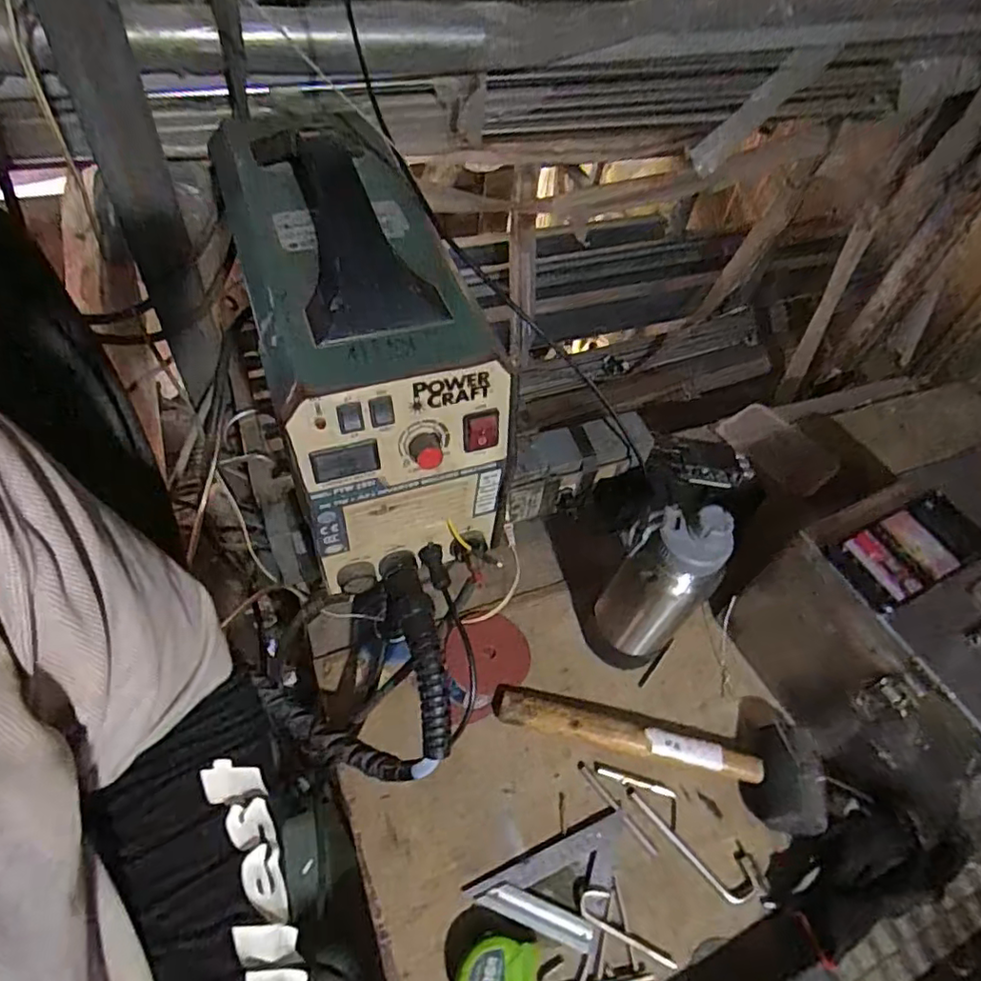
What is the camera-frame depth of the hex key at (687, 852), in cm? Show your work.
Edge pixels: (630, 786), (742, 904)
True size across the view ≈ 16.5 cm
Apparent size = √((742 - 630)² + (904 - 786)²) = 163 px
Focal length ≈ 590 px
Depth = focal length × true size / apparent size = 590 × 16.5 / 163 = 59.7 cm
